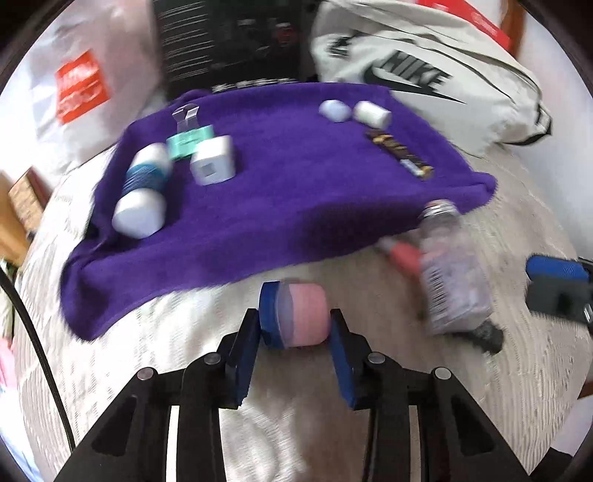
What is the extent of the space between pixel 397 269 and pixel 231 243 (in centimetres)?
10.9

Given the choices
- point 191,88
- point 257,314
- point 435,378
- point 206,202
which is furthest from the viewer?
point 191,88

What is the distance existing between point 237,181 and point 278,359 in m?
0.14

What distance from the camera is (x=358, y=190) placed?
0.17 m

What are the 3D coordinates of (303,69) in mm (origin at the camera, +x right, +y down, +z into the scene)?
(16, -295, 267)

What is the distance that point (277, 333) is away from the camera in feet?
0.34

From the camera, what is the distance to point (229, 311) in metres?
0.13

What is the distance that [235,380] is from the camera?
6.7 centimetres

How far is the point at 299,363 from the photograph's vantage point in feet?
0.38

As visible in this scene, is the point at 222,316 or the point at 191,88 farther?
the point at 191,88

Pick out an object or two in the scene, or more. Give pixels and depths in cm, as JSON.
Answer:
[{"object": "white charger cube", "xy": [215, 161], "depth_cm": 15.7}, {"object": "blue-and-white tube", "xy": [143, 193], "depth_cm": 12.7}, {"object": "blue lid", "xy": [269, 315], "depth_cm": 10.6}, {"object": "dark gold-banded stick", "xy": [400, 154], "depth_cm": 18.8}, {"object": "purple towel", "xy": [297, 178], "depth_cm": 17.6}, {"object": "teal binder clip", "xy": [189, 139], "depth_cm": 18.4}]

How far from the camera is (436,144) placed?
180mm

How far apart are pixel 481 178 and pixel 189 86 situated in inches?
15.15

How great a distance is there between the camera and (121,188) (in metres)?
0.15

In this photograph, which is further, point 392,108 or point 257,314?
point 392,108

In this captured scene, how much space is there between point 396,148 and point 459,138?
0.15 metres

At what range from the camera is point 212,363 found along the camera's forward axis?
72mm

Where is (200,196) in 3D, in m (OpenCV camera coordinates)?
(-0.074, -0.048, 0.166)
